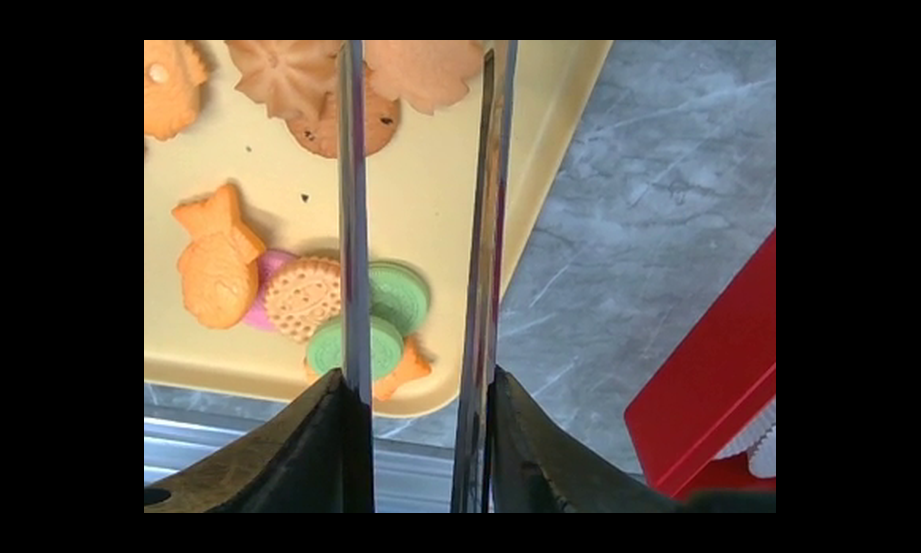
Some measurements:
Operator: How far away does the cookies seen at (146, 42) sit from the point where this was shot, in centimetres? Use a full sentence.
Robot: From the lens, the cookies seen at (146, 42) are about 21.2 centimeters away.
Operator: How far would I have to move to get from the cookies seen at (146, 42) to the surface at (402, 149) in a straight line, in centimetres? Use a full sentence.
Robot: A string stretched from the cookies seen at (146, 42) to the surface at (402, 149) would measure 10.0 centimeters.
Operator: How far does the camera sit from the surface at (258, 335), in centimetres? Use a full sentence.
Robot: The camera sees the surface at (258, 335) at a depth of 31.2 centimeters.
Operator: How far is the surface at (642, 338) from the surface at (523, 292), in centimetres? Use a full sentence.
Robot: The surface at (642, 338) and the surface at (523, 292) sit about 7.6 centimeters from each other.
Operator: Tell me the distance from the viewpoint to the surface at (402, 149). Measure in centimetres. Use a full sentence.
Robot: As far as I can tell, the surface at (402, 149) is 25.9 centimeters from the camera.
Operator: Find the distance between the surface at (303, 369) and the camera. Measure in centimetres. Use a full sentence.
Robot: The distance from the camera to the surface at (303, 369) is 32.6 centimeters.
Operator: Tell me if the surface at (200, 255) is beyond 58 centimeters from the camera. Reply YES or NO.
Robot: NO.
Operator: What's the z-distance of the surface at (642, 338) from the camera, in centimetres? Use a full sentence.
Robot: In this image, the depth of the surface at (642, 338) is roughly 33.8 centimeters.
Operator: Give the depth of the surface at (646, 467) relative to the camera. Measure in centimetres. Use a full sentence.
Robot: From the viewpoint of this photo, the surface at (646, 467) is 34.1 centimeters away.
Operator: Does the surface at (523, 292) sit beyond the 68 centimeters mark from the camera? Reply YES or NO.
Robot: NO.
